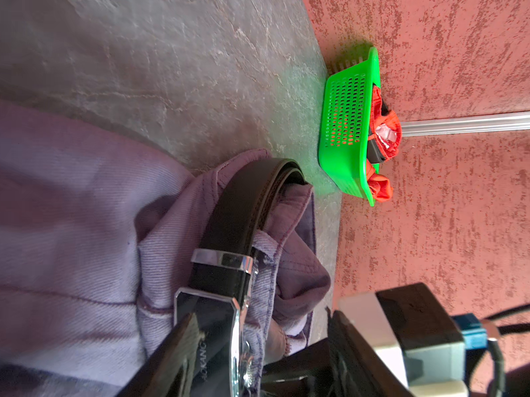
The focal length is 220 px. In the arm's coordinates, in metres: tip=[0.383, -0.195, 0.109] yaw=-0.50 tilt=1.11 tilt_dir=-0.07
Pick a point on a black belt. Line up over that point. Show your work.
Black belt: at (216, 295)
Spot straight below the gripper: (158, 285)
Offset right in the picture ≈ 0.014 m
Offset up in the picture ≈ -0.004 m
Picture right, in the arm's axes = (cos(yaw), sin(yaw)) = (cos(-0.50), sin(-0.50)) = (0.878, -0.479)
Picture up, in the arm's axes = (-sin(yaw), cos(yaw)) = (0.479, 0.878)
Move = offset right * picture right + offset up * picture up = 0.014 * (0.878, -0.479) + (-0.004) * (0.479, 0.878) = (0.010, -0.010) m
New position = tip + move = (0.383, -0.195) + (0.010, -0.010) = (0.393, -0.205) m
Length of the move = sqrt(0.010^2 + (-0.010)^2) = 0.014 m
Already lined up (within 0.02 m)? 0.014 < 0.02, so yes
